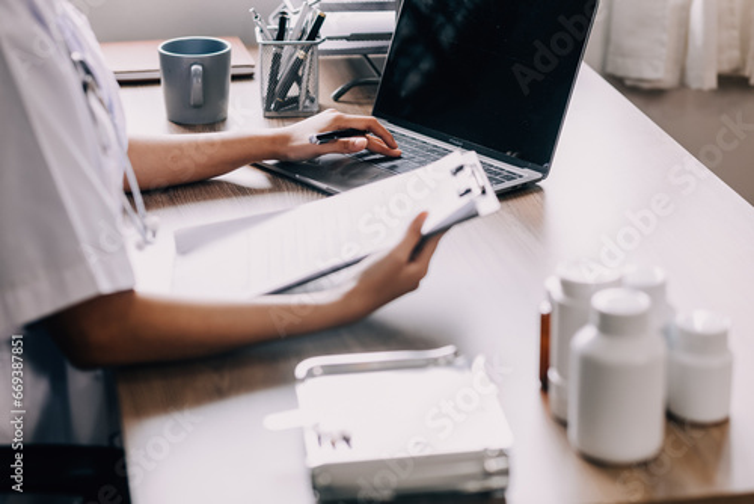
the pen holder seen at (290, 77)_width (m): 0.06
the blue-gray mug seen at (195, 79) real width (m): 0.08
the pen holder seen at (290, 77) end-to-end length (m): 0.10
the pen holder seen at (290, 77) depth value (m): 1.64
